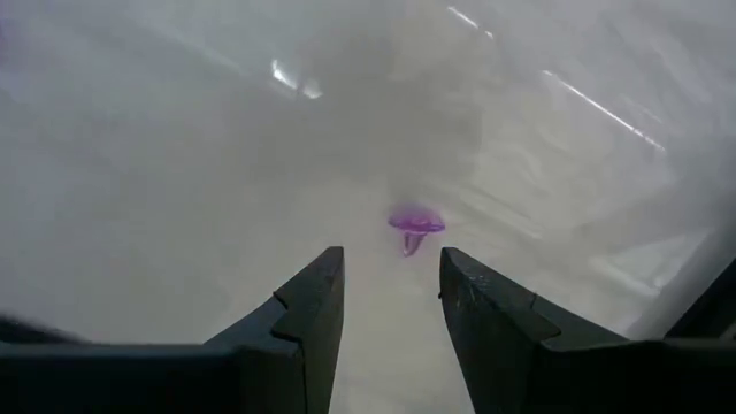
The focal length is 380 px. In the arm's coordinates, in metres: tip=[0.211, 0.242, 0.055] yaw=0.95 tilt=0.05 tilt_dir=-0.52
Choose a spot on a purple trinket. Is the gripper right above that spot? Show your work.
Purple trinket: at (411, 224)
Where the gripper would land: (390, 195)
Offset right in the picture: about 0.010 m
Offset up in the picture: about -0.014 m
Picture right, in the arm's axes = (cos(yaw), sin(yaw)) = (cos(0.95), sin(0.95)) = (0.582, 0.813)
Picture up, in the arm's axes = (-sin(yaw), cos(yaw)) = (-0.813, 0.582)
Move = offset right * picture right + offset up * picture up = 0.010 * (0.582, 0.813) + (-0.014) * (-0.813, 0.582) = (0.017, 0.000) m
Target = tip + move = (0.211, 0.242) + (0.017, 0.000) = (0.228, 0.242) m
Length of the move = sqrt(0.017^2 + 0.000^2) = 0.017 m
Lined up (within 0.02 m)? 0.017 < 0.02, so yes
